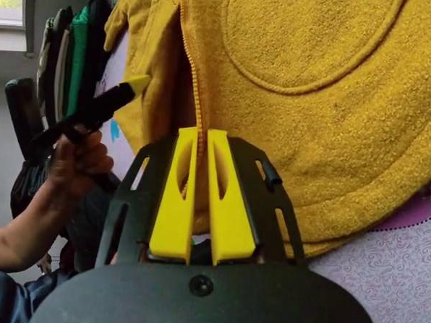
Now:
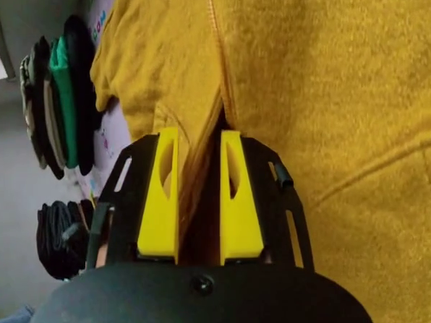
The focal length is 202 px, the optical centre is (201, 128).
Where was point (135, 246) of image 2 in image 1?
on the gripper
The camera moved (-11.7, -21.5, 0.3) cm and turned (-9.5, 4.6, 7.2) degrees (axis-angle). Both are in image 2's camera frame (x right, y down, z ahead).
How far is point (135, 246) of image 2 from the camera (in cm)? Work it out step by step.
Match in image 1: it moves with the camera, so can't triangulate
Depth by eye ≈ 5.9 cm
